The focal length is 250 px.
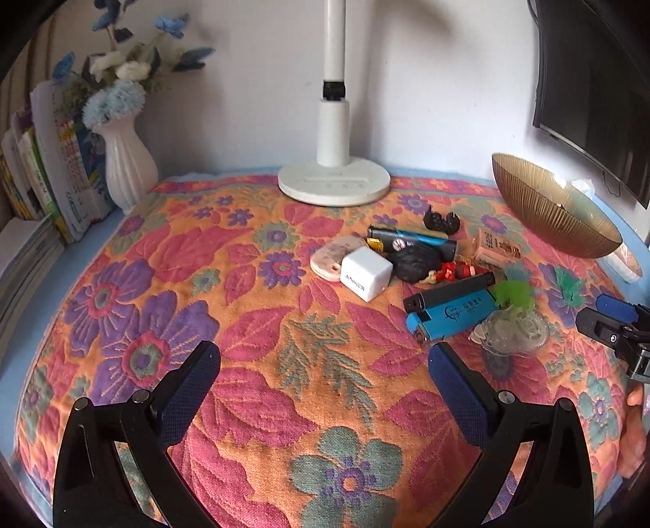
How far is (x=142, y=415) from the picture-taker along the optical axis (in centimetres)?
5.1

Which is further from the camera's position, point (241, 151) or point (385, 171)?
point (241, 151)

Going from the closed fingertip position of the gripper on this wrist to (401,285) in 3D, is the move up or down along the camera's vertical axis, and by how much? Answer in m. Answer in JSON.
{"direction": "up", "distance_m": 0.024}

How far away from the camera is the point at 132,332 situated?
5.89 inches

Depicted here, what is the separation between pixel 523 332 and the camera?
0.14 m

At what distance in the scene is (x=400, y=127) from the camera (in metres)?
0.38

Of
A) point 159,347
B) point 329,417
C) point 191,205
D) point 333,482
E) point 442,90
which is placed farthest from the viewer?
point 442,90

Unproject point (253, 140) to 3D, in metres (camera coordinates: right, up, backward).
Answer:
(-0.122, 0.234, -0.390)

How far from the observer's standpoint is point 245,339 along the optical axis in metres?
0.16

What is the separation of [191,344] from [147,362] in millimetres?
38

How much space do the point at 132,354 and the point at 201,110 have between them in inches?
16.24

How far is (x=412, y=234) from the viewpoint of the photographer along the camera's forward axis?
20.4 cm

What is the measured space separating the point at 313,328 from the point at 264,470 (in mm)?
97

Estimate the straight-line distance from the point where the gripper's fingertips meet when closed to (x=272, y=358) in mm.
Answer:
40

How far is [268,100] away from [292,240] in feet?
0.94

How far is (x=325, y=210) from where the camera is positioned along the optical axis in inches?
11.07

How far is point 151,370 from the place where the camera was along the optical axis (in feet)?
0.43

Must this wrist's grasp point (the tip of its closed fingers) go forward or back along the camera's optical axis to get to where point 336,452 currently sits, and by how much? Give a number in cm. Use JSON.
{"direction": "back", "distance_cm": 2.5}

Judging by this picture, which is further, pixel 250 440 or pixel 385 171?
pixel 385 171

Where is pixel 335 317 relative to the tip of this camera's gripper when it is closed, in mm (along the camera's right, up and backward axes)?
(9, 3, -42)

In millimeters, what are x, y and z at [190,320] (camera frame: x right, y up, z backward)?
(-98, -36, -165)

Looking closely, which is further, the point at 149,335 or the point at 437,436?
the point at 149,335

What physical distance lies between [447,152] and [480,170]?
94 mm

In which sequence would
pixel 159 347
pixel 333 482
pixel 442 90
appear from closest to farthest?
pixel 333 482, pixel 159 347, pixel 442 90

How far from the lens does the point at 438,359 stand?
0.306ft

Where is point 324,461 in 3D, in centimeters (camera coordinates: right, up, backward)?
(0.1, -9.8, -10.2)

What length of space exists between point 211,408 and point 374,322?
0.12 m
